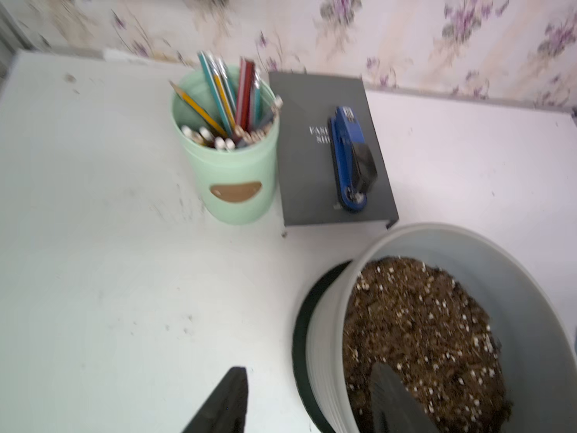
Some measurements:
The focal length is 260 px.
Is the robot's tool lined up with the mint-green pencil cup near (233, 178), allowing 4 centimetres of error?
Nope.
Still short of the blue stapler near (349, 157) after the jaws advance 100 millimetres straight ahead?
Yep.
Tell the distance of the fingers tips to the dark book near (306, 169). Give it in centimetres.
31.8
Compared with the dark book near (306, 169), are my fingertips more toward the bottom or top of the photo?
Bottom.
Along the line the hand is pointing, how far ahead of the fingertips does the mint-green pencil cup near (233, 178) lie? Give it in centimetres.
20.7
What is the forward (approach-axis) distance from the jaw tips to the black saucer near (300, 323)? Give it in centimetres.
19.1
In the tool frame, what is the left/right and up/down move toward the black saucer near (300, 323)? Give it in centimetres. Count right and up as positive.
(-1.5, -16.8)
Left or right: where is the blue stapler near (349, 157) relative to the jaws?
right
